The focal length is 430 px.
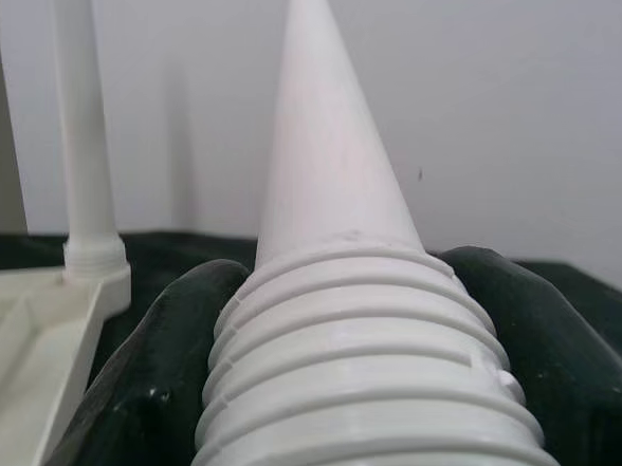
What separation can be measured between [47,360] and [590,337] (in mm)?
351

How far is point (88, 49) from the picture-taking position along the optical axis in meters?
0.36

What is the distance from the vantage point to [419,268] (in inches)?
2.58

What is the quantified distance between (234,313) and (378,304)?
2.3 cm

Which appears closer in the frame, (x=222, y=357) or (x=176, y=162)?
(x=222, y=357)

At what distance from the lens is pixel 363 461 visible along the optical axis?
2.12 inches

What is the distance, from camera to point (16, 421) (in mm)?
252

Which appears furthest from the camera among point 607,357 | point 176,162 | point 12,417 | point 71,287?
point 176,162

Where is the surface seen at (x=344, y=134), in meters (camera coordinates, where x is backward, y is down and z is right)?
(-0.084, -0.019, 0.006)

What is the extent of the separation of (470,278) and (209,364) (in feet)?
0.16

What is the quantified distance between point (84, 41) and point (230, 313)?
379mm

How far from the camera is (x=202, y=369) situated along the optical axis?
0.07m

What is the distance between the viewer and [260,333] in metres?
0.06

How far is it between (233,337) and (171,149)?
53.3 centimetres

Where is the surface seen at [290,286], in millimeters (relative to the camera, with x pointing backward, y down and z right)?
(-63, 8, -3)

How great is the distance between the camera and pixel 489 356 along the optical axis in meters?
0.06

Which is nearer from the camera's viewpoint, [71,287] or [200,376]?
[200,376]

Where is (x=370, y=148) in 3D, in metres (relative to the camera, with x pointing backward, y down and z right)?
(-0.084, -0.017, 0.012)

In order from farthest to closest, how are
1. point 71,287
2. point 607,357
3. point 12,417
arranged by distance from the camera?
point 71,287, point 12,417, point 607,357

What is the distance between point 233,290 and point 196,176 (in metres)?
0.51

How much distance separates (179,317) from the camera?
0.07m

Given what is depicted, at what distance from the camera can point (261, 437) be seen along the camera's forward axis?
5.7cm

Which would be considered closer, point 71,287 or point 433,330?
point 433,330
